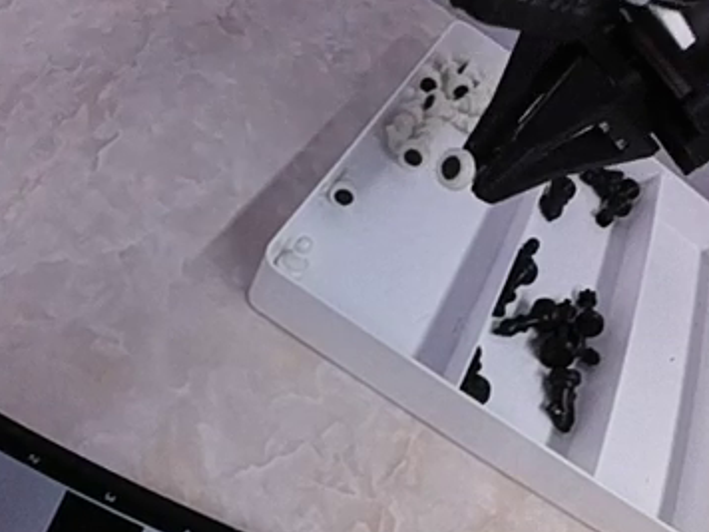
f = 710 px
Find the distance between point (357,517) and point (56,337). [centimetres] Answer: approx 14.9 centimetres
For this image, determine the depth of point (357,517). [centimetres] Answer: Depth: 28.7 centimetres.
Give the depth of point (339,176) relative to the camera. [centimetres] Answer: I'd say 38.0 centimetres.
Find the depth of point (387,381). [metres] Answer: 0.314 metres, roughly.
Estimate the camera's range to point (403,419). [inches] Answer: Roughly 12.7 inches from the viewpoint.
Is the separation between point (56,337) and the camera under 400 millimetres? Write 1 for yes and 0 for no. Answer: 1
